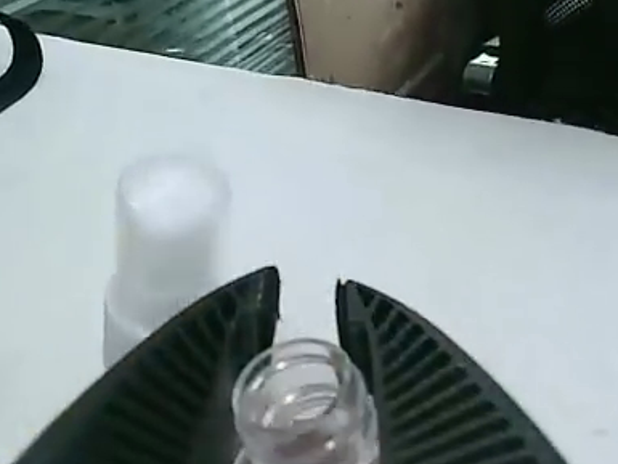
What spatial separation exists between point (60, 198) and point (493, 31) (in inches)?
13.22

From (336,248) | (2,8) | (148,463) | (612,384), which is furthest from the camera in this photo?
(2,8)

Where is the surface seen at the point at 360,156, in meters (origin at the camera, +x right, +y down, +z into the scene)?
(0.031, -0.046, 0.435)

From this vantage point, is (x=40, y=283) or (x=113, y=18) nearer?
(x=40, y=283)

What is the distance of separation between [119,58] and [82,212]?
230mm

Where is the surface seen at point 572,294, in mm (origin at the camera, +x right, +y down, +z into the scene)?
(115, 27, 312)

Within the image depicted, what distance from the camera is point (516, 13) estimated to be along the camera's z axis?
516 mm

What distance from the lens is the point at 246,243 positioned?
0.374 m

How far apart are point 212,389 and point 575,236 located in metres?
0.276

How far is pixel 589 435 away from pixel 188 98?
37.2cm

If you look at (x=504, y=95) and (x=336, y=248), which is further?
(x=504, y=95)

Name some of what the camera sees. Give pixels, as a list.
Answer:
- uncapped bottle [300,416]

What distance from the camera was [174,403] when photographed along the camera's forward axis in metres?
0.105

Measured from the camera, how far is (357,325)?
13.1cm

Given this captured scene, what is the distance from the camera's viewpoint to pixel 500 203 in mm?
376

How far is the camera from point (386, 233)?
1.203 ft

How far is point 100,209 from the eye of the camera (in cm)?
41.7

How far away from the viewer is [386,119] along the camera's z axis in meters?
0.468
